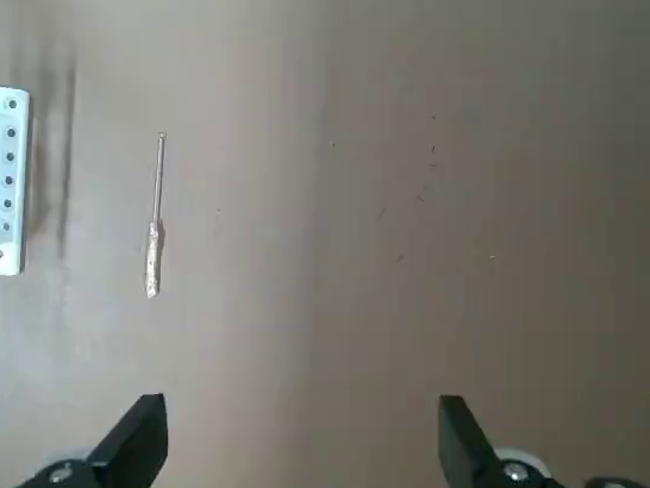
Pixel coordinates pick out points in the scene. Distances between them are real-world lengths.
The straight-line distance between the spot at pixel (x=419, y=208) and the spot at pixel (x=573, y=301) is 22 cm.
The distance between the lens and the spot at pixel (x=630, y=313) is 57 cm.
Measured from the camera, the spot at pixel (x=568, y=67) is 53 cm away.
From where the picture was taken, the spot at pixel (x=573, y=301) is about 56 cm away.
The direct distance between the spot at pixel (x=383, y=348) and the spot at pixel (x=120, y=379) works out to 33 cm.
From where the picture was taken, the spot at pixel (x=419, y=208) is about 55 cm away.
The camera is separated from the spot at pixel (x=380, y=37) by 53 cm.
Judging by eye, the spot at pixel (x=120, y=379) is 57 cm from the camera.
